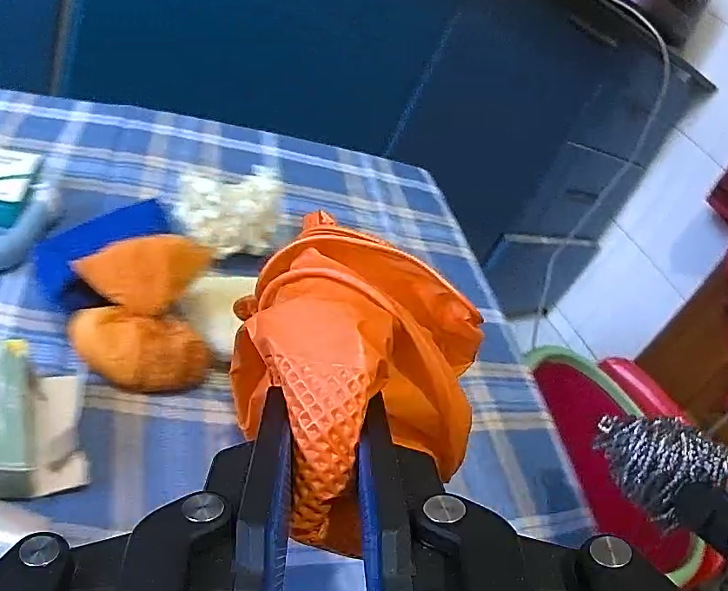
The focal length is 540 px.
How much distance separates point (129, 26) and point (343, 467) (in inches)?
21.64

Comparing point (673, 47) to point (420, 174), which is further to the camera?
point (673, 47)

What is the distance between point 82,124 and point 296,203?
17.2cm

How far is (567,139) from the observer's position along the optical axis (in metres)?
0.944

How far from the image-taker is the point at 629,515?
0.475m

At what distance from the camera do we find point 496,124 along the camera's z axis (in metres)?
0.836

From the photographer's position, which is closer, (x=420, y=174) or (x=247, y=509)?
(x=247, y=509)

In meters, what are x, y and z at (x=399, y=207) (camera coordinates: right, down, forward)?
(0.028, -0.070, 0.424)

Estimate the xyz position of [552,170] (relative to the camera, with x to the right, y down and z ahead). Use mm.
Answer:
(377, -243, 997)

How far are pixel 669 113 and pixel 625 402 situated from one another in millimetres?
860

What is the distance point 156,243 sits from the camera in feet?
0.702

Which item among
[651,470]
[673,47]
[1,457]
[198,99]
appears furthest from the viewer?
[673,47]

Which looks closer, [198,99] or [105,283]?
[105,283]

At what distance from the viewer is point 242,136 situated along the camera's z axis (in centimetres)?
41.1

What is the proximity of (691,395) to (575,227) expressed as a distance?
0.482m

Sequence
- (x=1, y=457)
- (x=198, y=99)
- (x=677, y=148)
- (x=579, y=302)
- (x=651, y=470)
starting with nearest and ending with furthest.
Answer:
(x=1, y=457)
(x=651, y=470)
(x=198, y=99)
(x=677, y=148)
(x=579, y=302)

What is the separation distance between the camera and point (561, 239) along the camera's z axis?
1201 millimetres

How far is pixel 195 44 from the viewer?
0.529 m

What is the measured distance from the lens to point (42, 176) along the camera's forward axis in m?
0.288

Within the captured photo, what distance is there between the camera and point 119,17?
46.4 centimetres

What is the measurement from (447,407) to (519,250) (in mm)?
1069

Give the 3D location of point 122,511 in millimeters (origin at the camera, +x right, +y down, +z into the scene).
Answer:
(-92, 85, 181)

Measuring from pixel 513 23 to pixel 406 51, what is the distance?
0.183 m
